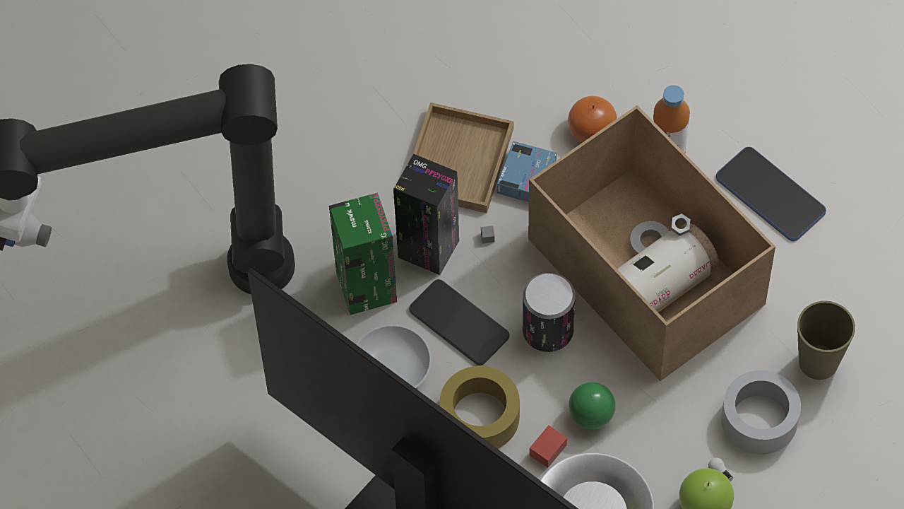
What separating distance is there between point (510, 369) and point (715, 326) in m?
0.30

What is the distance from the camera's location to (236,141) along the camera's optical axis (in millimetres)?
3665

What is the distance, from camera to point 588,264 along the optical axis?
3.91 m

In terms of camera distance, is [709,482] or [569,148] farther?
[569,148]

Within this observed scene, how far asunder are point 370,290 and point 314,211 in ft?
0.64

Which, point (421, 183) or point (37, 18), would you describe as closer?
point (421, 183)

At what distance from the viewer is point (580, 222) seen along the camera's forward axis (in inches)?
160.38

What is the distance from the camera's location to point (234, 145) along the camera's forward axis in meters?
3.72

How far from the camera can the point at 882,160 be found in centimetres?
412.0

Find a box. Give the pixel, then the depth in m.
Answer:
[364,253], 3.865 m

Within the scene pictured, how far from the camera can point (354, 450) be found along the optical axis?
3.78m

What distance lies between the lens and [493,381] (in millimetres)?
3899

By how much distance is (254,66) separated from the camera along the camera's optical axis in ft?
11.98

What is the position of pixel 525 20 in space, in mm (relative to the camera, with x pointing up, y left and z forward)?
(361, -113, 4255)

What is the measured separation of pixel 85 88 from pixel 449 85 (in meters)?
0.56

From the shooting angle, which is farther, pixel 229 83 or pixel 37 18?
pixel 37 18

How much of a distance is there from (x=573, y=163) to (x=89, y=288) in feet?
2.40

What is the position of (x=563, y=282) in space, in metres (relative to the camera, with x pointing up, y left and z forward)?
(-0.039, -0.157, 3.903)
